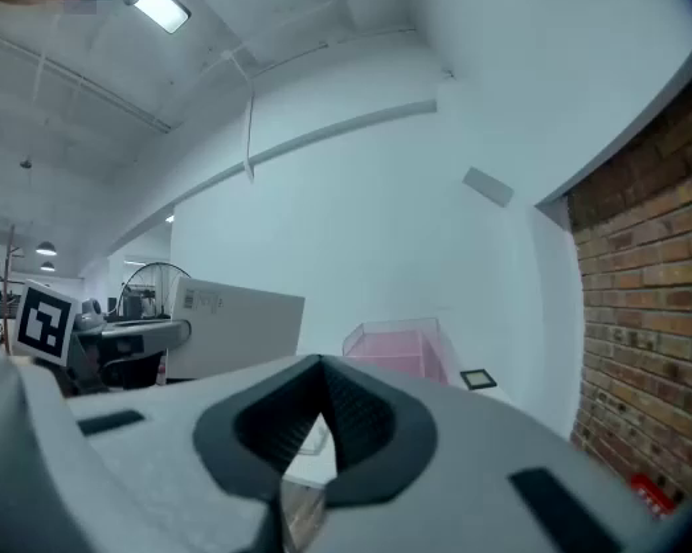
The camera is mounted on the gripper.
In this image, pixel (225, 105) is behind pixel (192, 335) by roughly 1068mm.
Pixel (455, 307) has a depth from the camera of 815mm.
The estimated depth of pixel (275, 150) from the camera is 1081mm.
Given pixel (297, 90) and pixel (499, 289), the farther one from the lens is pixel (297, 90).
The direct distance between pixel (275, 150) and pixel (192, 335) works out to 1265mm.
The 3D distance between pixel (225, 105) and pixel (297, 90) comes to 849mm.
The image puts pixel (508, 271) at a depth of 755mm.
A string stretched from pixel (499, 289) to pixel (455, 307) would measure 213mm.
